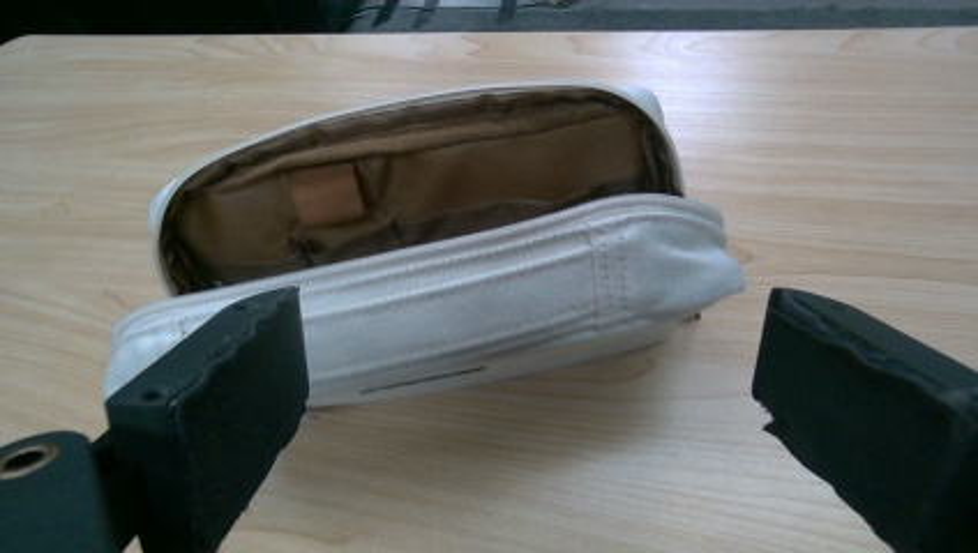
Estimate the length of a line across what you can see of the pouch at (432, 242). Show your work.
Physical span ≈ 19.5 cm
Opposite edges: (168, 288), (689, 198)
Span in pixels = √((689 - 168)² + (288 - 198)²) = 529 px
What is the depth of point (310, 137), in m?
0.176
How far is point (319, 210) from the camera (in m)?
0.189
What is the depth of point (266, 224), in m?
0.192
